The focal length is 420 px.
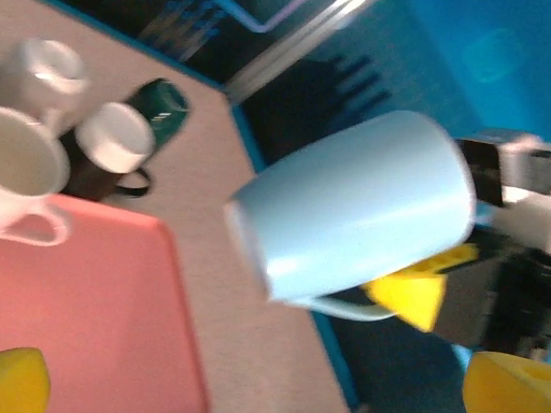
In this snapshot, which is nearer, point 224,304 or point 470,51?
point 224,304

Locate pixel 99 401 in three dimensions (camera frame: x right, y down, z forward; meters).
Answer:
(-0.164, 0.182, 0.373)

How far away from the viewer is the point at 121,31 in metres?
0.73

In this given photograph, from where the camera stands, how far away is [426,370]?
744 millimetres

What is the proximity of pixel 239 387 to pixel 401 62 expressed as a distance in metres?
0.65

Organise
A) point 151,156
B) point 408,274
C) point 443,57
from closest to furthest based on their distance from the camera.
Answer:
point 408,274 → point 151,156 → point 443,57

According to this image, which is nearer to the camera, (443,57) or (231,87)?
(443,57)

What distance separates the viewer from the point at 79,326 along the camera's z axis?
0.39 metres

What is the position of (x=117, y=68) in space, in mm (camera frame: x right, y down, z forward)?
(-252, -221, 658)

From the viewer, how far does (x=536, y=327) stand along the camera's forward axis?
0.24m

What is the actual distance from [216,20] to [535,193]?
2.321 ft

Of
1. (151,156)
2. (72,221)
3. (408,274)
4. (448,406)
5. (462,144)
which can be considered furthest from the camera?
(448,406)

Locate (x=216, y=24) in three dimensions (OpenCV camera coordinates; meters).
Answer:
(-0.114, -0.351, 0.810)

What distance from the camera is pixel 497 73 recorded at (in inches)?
28.89

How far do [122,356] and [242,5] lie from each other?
66.0cm

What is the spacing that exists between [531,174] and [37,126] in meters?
0.35

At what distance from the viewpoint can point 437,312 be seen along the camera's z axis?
239 mm

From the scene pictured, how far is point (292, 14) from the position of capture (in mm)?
863

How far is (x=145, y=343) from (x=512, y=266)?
1.190 feet

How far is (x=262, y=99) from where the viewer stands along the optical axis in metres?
0.98

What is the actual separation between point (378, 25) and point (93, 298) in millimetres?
735

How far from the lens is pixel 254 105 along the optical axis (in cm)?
98.8

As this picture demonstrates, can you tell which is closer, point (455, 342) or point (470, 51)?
point (455, 342)
